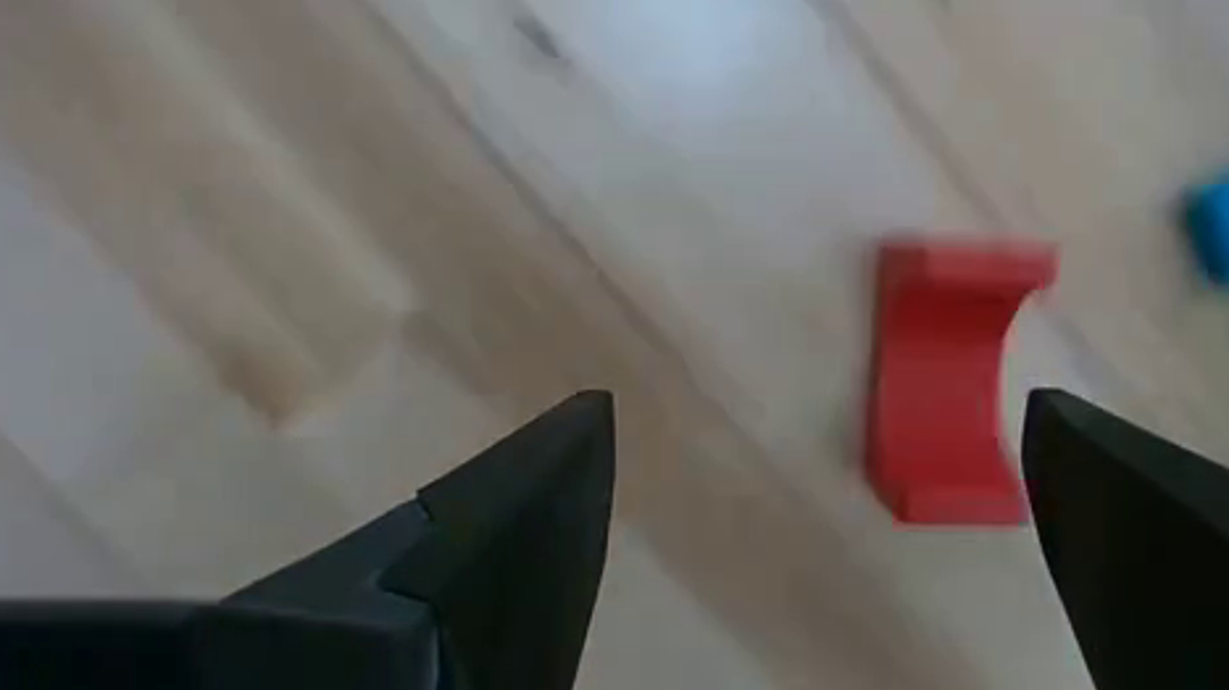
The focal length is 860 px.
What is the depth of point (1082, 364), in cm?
21.8
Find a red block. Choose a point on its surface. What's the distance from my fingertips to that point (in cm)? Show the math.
Where the fingertips would meet: at (818, 427), depth ≈ 10.9 cm
Red block: at (953, 283), depth ≈ 20.0 cm
Ahead = object depth − fingertip depth = 20.0 − 10.9 = 9.1 cm
Right of the fingertips ≈ 4.1 cm
Down from the fingertips ≈ -1.8 cm
Total distance = √(ahead² + right² + down²) = √(9.1² + 4.1² + (-1.8)²) = 10.1 cm
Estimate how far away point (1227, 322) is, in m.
0.222
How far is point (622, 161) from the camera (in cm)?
19.7
